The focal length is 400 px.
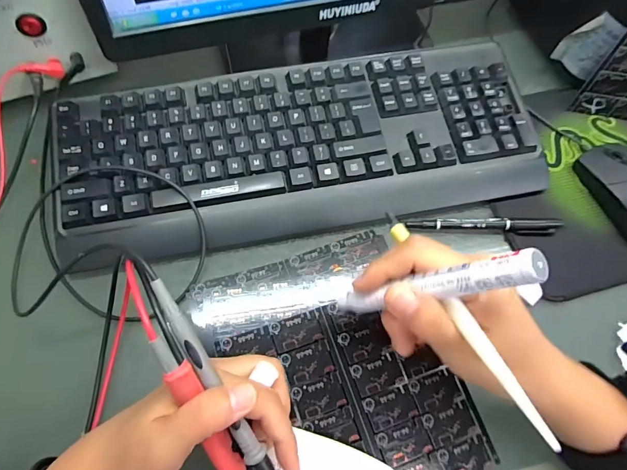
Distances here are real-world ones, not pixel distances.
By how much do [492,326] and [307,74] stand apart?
27.2cm

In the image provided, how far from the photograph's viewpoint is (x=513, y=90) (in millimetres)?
410

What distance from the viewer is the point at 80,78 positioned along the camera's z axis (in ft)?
1.213

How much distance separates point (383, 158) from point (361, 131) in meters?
0.032

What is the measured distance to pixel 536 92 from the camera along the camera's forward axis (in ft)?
1.578

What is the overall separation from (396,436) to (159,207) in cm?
25.2

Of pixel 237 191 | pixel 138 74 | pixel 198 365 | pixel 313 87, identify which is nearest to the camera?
pixel 198 365

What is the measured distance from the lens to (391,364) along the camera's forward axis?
30.2cm

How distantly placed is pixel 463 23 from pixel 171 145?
377 millimetres

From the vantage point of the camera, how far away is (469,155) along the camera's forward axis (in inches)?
14.70

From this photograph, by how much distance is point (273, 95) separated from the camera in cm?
36.4

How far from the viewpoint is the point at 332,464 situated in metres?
0.259

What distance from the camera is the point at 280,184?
0.341 m

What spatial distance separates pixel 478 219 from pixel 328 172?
0.142 meters

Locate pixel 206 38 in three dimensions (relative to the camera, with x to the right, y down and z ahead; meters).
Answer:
(-0.110, -0.201, 0.400)

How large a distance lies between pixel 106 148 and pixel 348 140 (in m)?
0.212

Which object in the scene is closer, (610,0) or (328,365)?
(328,365)

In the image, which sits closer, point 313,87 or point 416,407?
point 416,407

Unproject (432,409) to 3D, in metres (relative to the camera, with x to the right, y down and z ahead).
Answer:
(0.085, 0.127, 0.298)

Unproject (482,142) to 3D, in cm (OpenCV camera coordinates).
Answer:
(15.3, -8.4, 37.8)

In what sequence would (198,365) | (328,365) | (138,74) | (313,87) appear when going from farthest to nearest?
(138,74) → (313,87) → (328,365) → (198,365)

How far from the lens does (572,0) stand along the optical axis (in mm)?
420

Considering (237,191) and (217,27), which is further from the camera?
(217,27)
